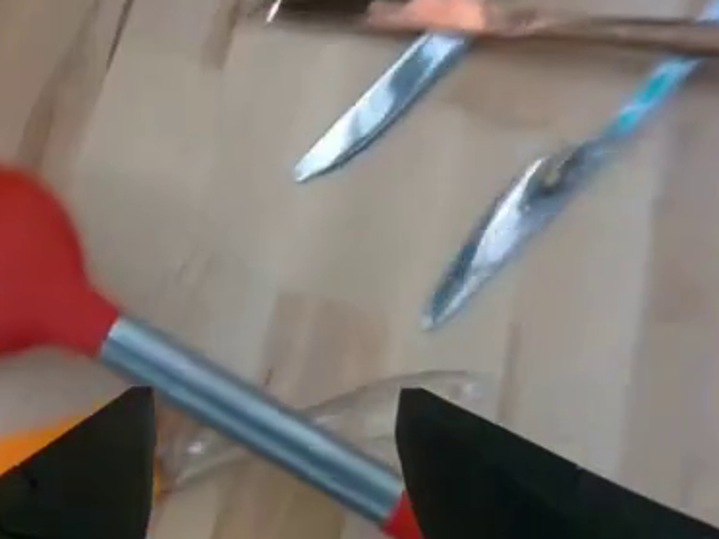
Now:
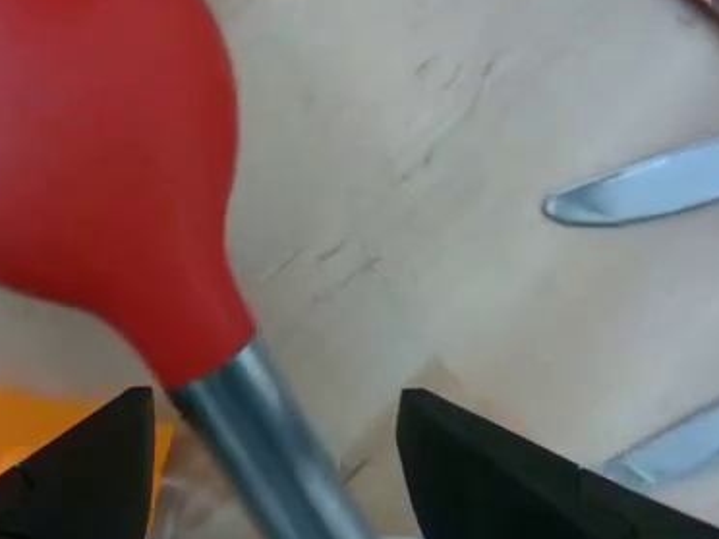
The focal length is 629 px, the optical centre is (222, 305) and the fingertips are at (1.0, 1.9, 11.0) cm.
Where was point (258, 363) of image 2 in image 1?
[142, 324]
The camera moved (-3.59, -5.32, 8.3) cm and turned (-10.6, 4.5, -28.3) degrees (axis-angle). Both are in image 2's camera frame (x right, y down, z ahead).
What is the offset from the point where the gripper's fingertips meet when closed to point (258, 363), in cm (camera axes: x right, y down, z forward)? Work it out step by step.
In image 1: (142, 324)
Lens distortion: small
Without the rotation = (142, 324) rotated by (10.6, -4.5, 28.3) degrees = (121, 157)
Shift in y = 157 - 363 = -206 px
Pixels from centre = 157 - 305 = -148 px
Depth = (focal length * move down - pixels from centre * move ahead) / shift = (629 * (-5.32) - (-148) * 8.3) / (-206) = (-3346.28 - (-1228.4)) / (-206) = -2117.88 / (-206) = 10.3 cm
Right of the camera = (x - centre x) * depth / focal length = (258 - 222) * 10.3 / 629 = 0.6 cm
Down from the camera = (y - centre y) * depth / focal length = (363 - 305) * 10.3 / 629 = 0.9 cm
Offset = (right, down, depth) - fingertips = (0.6, 0.9, 10.3) - (1.0, 1.9, 11.0) = (-0.4, -1.0, -0.7) cm
Between the fingers? maybe
